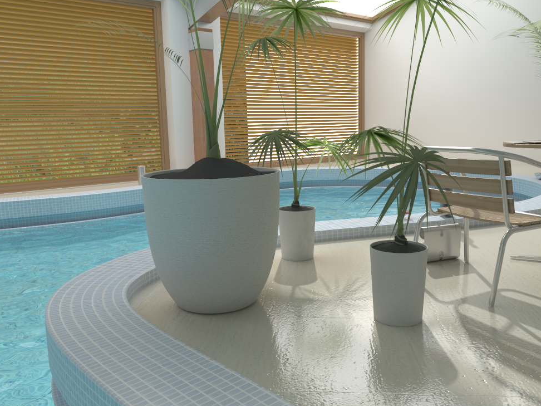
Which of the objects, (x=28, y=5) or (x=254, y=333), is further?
(x=28, y=5)

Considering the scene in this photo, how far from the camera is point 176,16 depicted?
833 cm

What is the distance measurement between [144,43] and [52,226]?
4.05 m

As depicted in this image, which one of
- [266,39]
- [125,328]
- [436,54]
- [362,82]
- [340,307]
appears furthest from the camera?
[362,82]

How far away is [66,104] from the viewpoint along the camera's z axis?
7.83m

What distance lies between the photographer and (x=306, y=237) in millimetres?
3140

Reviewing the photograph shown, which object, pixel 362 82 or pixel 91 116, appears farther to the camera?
pixel 362 82

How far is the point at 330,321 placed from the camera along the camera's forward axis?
2183 millimetres

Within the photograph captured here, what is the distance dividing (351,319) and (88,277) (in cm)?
142

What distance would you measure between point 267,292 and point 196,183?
31.8 inches

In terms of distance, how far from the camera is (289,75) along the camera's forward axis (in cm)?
1068

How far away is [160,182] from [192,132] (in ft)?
22.3

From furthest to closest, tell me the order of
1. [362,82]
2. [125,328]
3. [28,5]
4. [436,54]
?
[362,82]
[436,54]
[28,5]
[125,328]

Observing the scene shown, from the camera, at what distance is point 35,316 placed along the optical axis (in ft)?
9.95

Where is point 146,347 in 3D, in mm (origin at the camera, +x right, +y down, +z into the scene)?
(-449, 521, 1787)

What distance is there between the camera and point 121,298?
231cm

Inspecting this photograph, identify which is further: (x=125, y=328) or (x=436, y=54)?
(x=436, y=54)

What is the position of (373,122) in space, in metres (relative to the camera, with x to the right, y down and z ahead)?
(2.48, -1.93, 11.84)

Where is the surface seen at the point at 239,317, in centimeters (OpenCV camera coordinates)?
(-14, 52, 226)

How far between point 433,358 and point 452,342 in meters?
0.17

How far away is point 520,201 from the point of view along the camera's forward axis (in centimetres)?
472

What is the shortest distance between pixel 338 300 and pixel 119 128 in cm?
683

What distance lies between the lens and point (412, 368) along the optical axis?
68.5 inches
